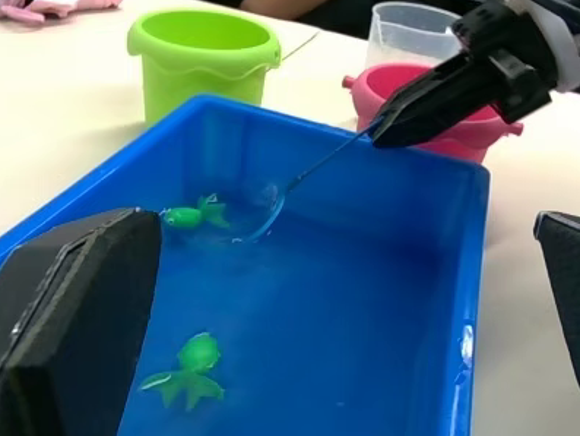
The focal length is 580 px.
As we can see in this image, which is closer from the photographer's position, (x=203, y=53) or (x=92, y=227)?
(x=92, y=227)

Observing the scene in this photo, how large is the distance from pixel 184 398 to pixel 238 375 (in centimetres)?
2.8

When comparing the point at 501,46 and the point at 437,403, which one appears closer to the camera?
the point at 437,403

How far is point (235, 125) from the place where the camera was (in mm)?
380

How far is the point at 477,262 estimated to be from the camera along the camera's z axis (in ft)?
0.867

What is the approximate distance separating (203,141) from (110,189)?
10.6cm

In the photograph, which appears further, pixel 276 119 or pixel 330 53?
pixel 330 53

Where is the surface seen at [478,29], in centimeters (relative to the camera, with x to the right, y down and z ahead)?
(9.8, -9.8, 29.0)

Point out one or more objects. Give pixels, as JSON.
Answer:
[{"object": "pink bucket", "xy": [462, 145]}]

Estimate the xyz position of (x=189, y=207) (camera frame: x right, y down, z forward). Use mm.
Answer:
(-66, -7, 383)

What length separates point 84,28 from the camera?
0.766 meters

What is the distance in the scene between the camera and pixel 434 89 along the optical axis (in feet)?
1.018

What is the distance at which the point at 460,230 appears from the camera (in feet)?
1.052

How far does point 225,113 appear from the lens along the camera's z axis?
1.247ft

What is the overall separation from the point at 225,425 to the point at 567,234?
20.0cm

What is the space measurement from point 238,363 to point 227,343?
1.4cm

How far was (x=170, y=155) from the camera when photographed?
1.138ft

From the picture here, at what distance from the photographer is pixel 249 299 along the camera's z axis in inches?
12.72
